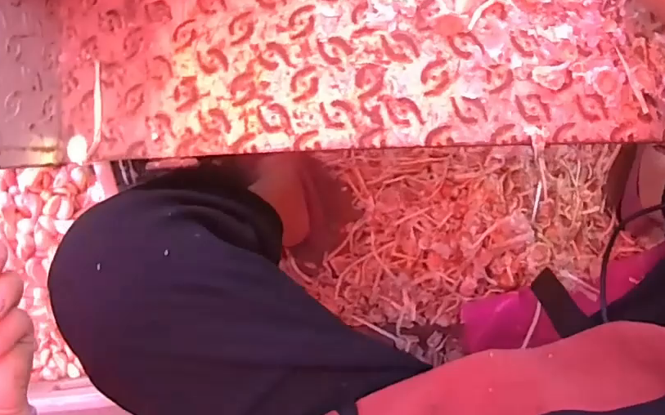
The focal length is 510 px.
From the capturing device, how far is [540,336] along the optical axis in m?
0.584

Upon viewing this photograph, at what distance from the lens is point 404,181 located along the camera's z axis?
2.287ft

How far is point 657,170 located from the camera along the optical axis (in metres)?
0.583

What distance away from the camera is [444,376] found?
0.308 metres

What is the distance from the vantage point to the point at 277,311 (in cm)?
37.2

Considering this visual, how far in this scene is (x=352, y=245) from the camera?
0.731m

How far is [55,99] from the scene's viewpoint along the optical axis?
1.307 feet

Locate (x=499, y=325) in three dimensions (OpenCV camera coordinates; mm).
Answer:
(214, 152, 608)

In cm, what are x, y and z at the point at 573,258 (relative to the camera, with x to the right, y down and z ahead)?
(33.5, 7.4, 64.4)

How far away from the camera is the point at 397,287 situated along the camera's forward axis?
0.730 m

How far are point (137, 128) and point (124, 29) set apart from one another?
0.293 ft

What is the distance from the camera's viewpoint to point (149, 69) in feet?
1.275

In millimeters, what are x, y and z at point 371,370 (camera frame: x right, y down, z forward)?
(32, 130, 389)
